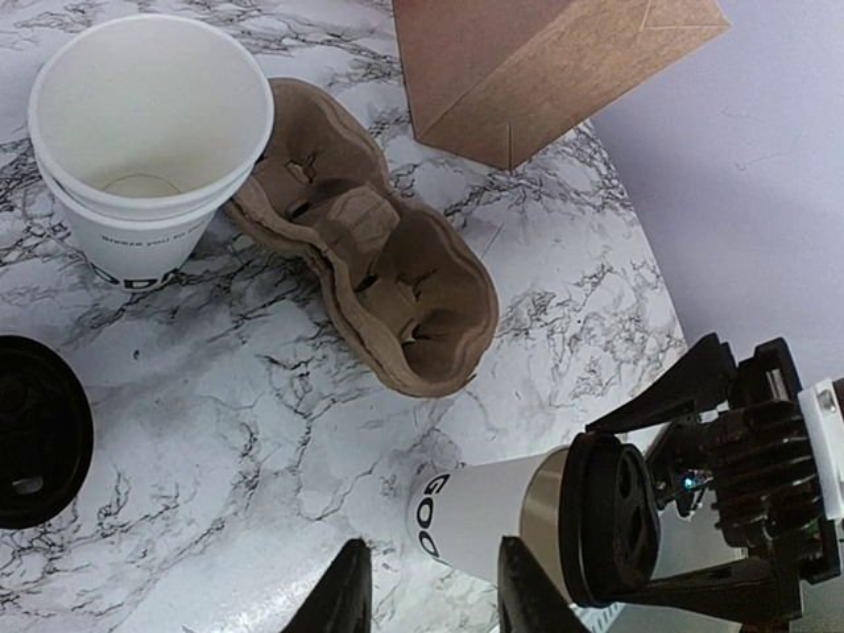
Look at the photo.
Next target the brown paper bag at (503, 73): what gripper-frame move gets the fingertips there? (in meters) Right: 0.05 metres, up: 0.13 metres, forward: 0.28 metres.
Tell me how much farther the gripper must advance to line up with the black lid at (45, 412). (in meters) 0.06 metres.
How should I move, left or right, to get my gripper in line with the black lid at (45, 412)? Left.
